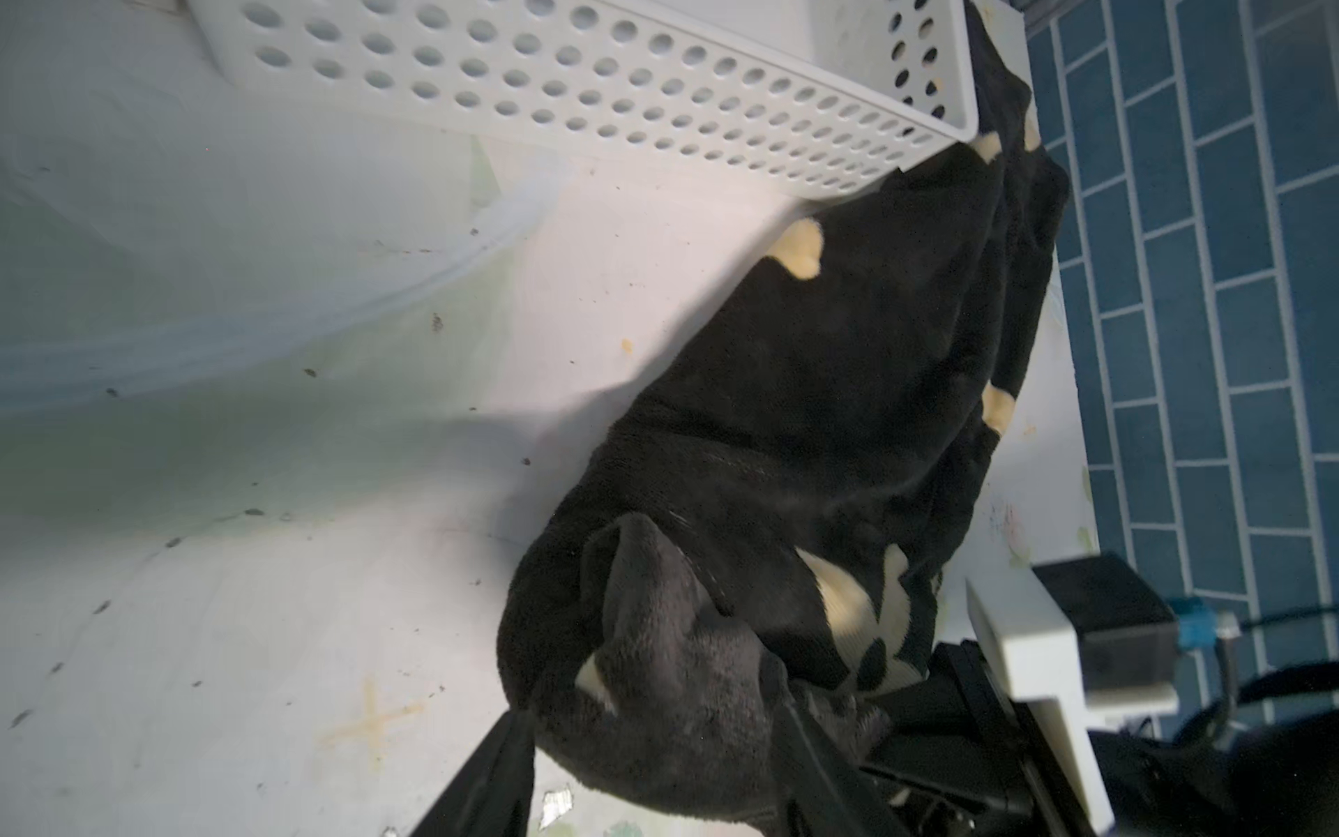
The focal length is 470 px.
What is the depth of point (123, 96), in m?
0.147
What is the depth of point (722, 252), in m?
0.260
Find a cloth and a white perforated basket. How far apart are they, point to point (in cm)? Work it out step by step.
Cloth: at (755, 533), depth ≈ 21.0 cm
White perforated basket: at (630, 79), depth ≈ 17.4 cm
Difference in the image plane ≈ 17.4 cm
Depth difference = 21.0 − 17.4 = 3.6 cm
Straight-line distance = √(difference in the image plane² + depth difference²) = √(17.4² + 3.6²) = 17.8 cm
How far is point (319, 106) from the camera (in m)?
0.171
